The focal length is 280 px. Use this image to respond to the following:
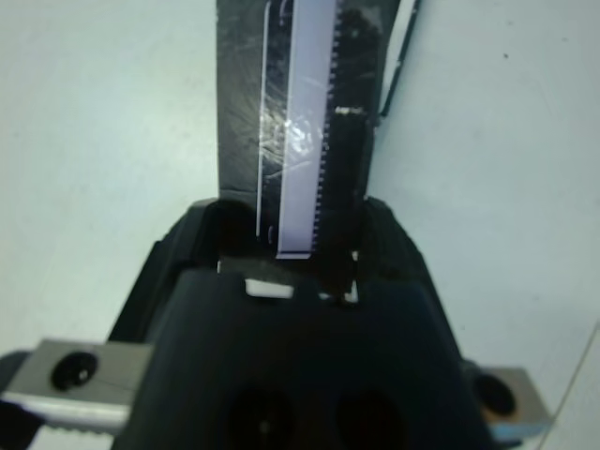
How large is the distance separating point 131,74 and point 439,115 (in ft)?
0.631

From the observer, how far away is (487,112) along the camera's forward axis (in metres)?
0.167

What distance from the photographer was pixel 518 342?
153mm

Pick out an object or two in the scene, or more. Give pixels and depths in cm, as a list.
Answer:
- lid (298, 112): 9.2 cm

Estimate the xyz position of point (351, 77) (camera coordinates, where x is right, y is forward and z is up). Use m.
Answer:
(0.021, 0.088, 0.048)

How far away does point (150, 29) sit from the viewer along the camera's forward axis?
175 mm

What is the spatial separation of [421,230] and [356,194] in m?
0.083

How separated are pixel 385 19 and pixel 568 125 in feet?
0.543

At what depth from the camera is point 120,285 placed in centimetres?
15.9

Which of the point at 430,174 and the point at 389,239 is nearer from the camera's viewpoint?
the point at 389,239

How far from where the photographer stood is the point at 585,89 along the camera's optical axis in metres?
0.167

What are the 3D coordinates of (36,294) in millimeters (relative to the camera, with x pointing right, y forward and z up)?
(-146, 159, -40)

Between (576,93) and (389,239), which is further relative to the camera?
(576,93)

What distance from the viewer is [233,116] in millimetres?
96

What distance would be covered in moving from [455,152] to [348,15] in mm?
117

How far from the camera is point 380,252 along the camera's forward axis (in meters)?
0.081

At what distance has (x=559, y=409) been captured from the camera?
0.148 metres
